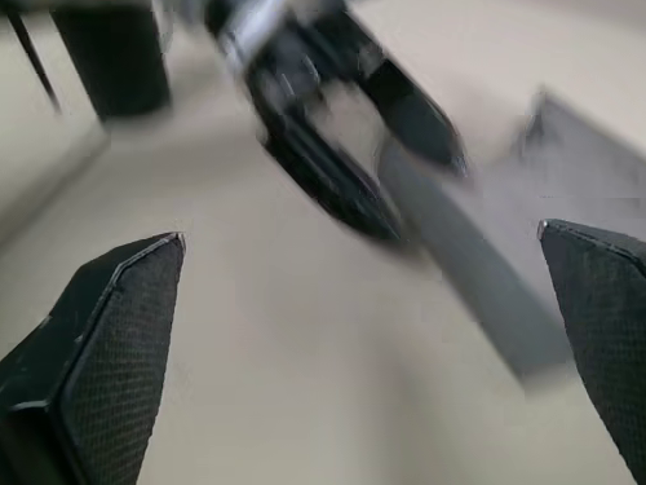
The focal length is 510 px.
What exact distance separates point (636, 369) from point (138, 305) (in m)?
0.074

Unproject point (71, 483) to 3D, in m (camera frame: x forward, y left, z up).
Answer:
(0.061, 0.030, -0.029)

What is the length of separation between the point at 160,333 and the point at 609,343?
7.3cm

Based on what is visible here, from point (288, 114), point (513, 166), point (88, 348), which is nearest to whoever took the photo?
point (88, 348)

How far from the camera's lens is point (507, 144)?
316mm

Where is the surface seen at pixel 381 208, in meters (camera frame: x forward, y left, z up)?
(0.218, -0.025, 0.015)

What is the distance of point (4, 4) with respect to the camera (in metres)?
0.245

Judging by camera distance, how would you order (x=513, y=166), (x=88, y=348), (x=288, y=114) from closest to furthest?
(x=88, y=348), (x=288, y=114), (x=513, y=166)

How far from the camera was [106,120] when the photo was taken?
382mm

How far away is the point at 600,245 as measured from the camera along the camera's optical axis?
8.3 centimetres

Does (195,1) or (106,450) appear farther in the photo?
(195,1)

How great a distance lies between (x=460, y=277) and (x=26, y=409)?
7.51 inches

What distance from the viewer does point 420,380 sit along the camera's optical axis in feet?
0.664

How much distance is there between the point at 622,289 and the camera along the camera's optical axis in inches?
3.03

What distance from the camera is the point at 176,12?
0.243 m

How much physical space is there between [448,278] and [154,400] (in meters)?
0.173

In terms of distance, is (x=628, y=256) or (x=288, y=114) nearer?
(x=628, y=256)

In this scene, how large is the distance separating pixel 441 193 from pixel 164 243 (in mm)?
155

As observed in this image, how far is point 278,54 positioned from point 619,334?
0.570 ft

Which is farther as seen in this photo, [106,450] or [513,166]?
[513,166]

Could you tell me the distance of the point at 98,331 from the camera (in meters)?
0.064

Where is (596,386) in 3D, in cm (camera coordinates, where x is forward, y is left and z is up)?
(8.5, -4.5, -2.4)

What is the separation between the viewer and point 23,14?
25.6cm
